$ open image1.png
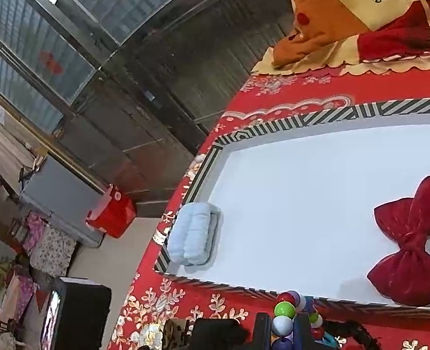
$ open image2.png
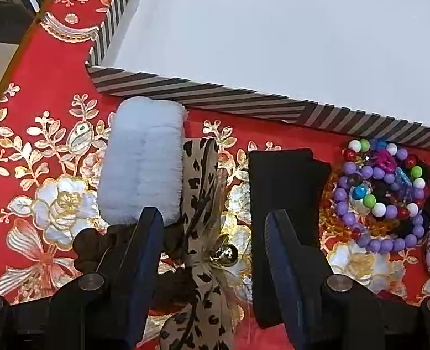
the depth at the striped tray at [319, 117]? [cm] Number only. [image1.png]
34
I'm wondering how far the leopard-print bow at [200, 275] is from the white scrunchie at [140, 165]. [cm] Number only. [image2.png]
7
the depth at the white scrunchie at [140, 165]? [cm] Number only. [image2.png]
19
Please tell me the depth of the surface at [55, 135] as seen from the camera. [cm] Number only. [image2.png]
23
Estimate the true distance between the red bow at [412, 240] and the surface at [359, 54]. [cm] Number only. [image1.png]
37
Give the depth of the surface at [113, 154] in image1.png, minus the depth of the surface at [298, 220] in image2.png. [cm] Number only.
181
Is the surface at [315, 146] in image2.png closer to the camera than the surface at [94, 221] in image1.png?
yes
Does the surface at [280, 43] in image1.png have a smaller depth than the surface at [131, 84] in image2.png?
no
